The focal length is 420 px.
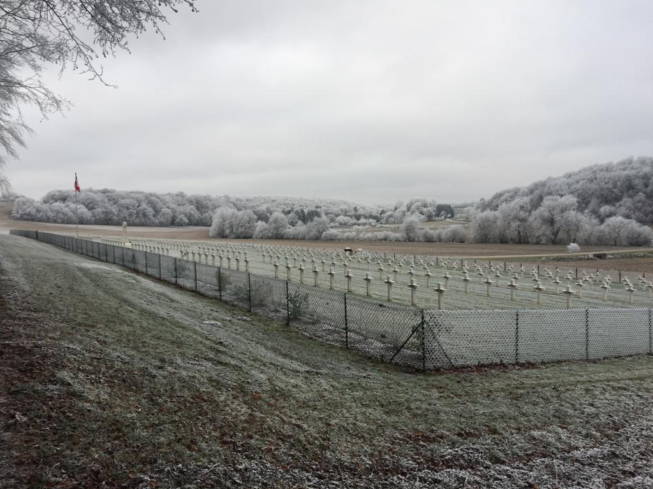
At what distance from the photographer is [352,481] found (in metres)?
4.20

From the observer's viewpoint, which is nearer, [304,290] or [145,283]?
[304,290]

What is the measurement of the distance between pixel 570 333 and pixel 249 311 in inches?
356

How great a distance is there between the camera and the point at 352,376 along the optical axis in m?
7.61

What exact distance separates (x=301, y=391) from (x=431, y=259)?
35.4m

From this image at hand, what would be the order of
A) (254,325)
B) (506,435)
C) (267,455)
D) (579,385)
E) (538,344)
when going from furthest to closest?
(254,325) > (538,344) > (579,385) > (506,435) > (267,455)

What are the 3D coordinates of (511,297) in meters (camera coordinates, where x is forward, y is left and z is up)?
(19.83, -8.69, -2.51)

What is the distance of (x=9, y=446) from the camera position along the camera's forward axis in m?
3.90

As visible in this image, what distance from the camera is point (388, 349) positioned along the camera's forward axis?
9.11 meters

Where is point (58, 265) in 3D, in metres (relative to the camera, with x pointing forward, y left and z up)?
(18.20, 11.58, -0.92)

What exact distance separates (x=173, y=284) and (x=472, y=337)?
13687 millimetres

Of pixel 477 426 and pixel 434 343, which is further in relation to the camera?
pixel 434 343

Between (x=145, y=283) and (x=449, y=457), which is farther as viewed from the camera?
(x=145, y=283)

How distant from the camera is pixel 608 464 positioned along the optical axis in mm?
4832

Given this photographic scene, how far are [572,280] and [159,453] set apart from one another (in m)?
30.4

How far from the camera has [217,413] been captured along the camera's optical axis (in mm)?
5289

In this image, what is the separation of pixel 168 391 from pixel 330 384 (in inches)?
102

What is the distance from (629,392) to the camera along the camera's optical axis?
24.3 feet

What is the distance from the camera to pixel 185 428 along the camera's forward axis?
4.78 meters

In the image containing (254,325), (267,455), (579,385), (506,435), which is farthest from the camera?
(254,325)

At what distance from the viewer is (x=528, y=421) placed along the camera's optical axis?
584cm

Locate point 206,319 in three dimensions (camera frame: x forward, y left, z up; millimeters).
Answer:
(11305, 3207, -2027)

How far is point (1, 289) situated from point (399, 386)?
9.83 meters
